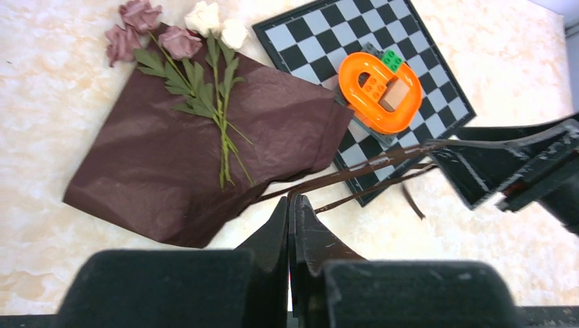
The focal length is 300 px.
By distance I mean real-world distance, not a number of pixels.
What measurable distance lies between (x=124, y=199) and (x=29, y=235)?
0.333 feet

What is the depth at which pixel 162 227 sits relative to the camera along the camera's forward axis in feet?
1.19

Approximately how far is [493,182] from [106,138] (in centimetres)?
41.4

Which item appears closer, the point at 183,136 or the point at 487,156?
the point at 487,156

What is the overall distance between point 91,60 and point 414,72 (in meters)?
0.50

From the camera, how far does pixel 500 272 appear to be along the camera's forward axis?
0.55 meters

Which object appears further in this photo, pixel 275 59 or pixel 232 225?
pixel 275 59

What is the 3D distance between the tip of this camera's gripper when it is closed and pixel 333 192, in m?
0.31

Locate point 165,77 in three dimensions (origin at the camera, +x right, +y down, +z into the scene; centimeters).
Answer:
(-16.9, -11.4, 38.6)

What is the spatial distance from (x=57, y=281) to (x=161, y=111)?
0.740 feet

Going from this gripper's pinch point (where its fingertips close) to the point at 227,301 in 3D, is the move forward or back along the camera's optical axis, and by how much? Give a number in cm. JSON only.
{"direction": "back", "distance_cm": 11.8}

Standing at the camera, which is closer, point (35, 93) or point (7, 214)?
point (7, 214)

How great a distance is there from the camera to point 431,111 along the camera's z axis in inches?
20.61

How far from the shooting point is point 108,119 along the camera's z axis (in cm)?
35.2

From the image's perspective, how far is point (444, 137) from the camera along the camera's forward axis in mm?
524

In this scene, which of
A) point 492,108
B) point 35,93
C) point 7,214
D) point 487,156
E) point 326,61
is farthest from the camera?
point 492,108

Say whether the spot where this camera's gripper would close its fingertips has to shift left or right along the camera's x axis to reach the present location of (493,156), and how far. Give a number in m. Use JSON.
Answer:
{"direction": "right", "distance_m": 0.174}

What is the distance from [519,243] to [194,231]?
0.61 meters

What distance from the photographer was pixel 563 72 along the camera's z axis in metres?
0.72

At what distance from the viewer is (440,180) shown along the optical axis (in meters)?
0.53

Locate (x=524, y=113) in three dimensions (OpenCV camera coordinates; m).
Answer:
(0.507, -0.112, 0.644)

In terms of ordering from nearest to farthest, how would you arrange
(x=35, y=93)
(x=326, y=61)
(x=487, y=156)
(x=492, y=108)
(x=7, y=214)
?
(x=487, y=156) < (x=7, y=214) < (x=35, y=93) < (x=326, y=61) < (x=492, y=108)

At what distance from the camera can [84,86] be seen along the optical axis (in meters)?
0.36

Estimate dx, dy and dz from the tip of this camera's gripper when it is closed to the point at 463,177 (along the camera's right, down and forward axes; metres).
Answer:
(0.162, -0.007, 0.131)

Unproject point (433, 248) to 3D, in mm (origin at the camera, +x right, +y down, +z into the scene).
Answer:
(238, 145, 503)

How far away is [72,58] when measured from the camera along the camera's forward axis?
0.36m

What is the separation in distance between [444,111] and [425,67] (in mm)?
87
